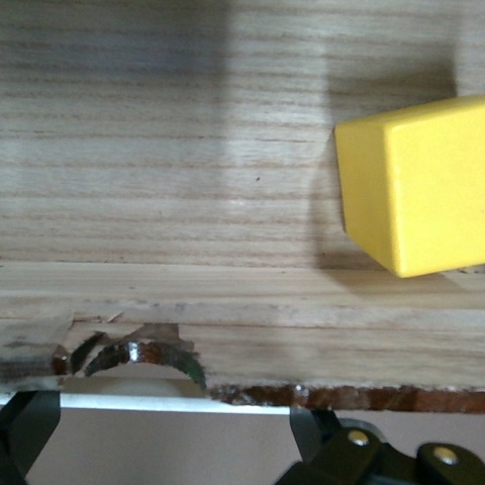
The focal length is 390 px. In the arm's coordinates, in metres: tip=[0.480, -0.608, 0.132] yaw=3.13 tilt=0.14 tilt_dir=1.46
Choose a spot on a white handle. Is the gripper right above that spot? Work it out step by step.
White handle: pixel (175, 401)
Where the gripper would land: (172, 394)
Gap right in the image ≈ 0.001 m
Gap up in the image ≈ 0.002 m
Image right, in the arm's axes = (cos(yaw), sin(yaw)) = (cos(3.13), sin(3.13)) = (-1.000, 0.012)
Image up, in the arm's axes = (-sin(yaw), cos(yaw)) = (-0.012, -1.000)
Move = gap right × image right + gap up × image up = 0.001 × (-1.000, 0.012) + 0.002 × (-0.012, -1.000) = (-0.001, -0.002) m
New position = tip + move = (0.480, -0.608) + (-0.001, -0.002) = (0.479, -0.610) m
Length of the move = √((-0.001)² + (-0.002)²) = 0.002 m
Lined up (within 0.02 m)? 0.002 < 0.02, so yes
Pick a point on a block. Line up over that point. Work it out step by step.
Block: pixel (431, 192)
Where the gripper would land: (172, 394)
Gap right in the image ≈ 0.081 m
Gap up in the image ≈ 0.086 m
Image right, in the arm's axes = (cos(yaw), sin(yaw)) = (cos(3.13), sin(3.13)) = (-1.000, 0.012)
Image up, in the arm's axes = (-sin(yaw), cos(yaw)) = (-0.012, -1.000)
Move = gap right × image right + gap up × image up = 0.081 × (-1.000, 0.012) + 0.086 × (-0.012, -1.000) = (-0.082, -0.085) m
New position = tip + move = (0.480, -0.608) + (-0.082, -0.085) = (0.398, -0.693) m
Length of the move = √((-0.082)² + (-0.085)²) = 0.118 m
Lined up before moving (within 0.02 m)? 0.118 ≥ 0.02, so no
